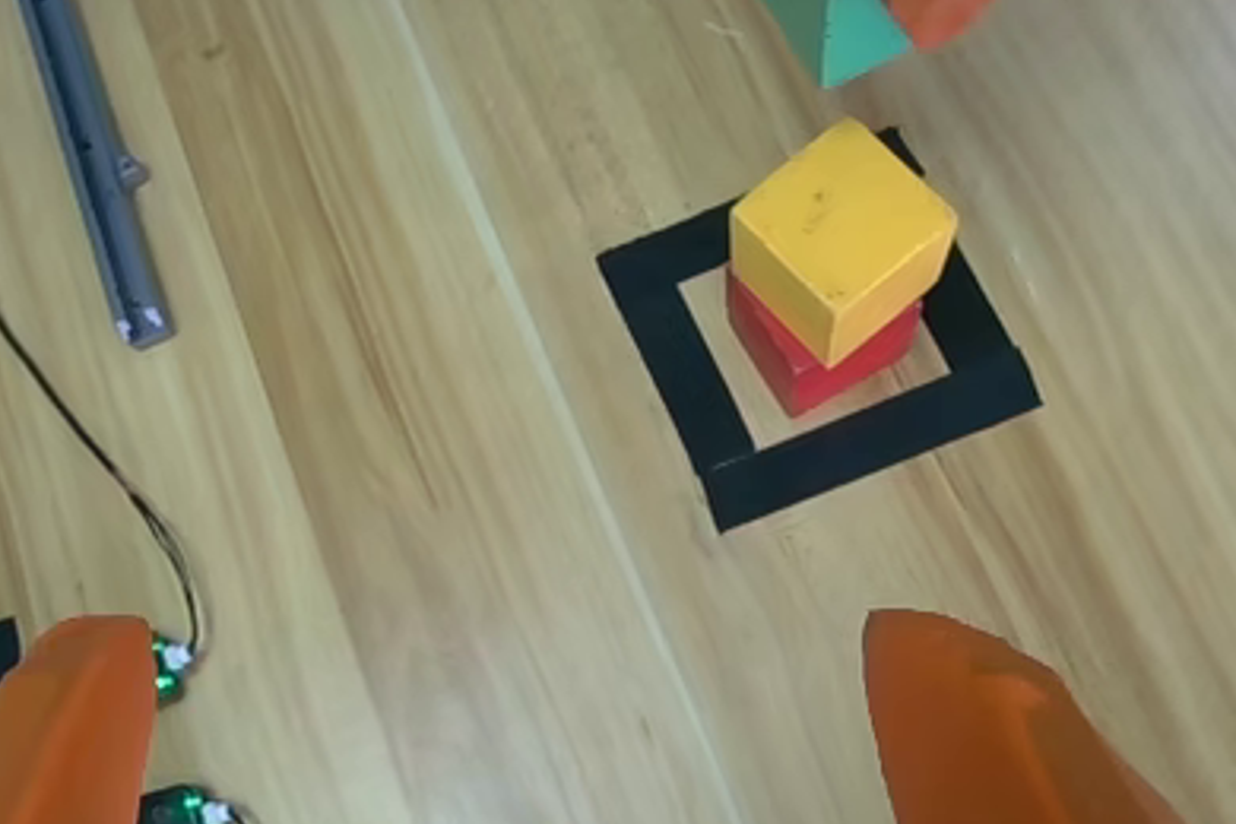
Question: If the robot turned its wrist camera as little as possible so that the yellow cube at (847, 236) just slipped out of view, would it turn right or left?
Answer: Left

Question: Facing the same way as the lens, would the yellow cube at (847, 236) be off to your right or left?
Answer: Right

